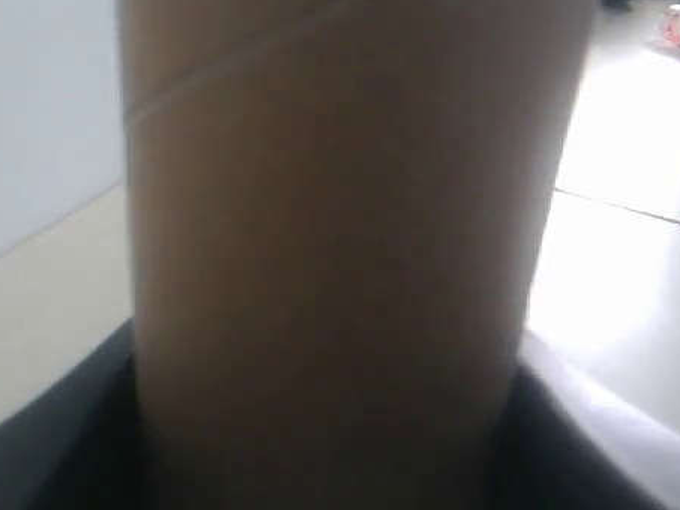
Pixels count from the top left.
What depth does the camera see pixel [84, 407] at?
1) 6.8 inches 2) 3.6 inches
2) 3.6 inches
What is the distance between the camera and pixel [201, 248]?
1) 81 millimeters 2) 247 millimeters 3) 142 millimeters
1) 81 millimeters
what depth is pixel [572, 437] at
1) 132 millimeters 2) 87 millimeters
2) 87 millimeters
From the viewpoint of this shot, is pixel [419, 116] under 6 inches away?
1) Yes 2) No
1) Yes
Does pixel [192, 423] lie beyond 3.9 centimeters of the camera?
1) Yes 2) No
1) Yes
